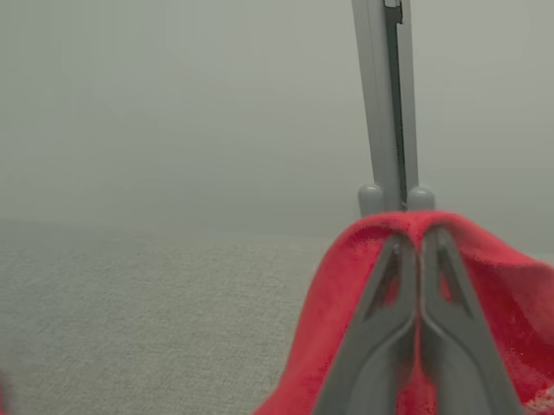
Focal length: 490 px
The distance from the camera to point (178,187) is 87.0 cm.
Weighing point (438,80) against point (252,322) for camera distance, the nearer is point (252,322).
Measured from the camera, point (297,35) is 63.8 cm away.
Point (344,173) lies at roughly 72.4 cm from the camera.
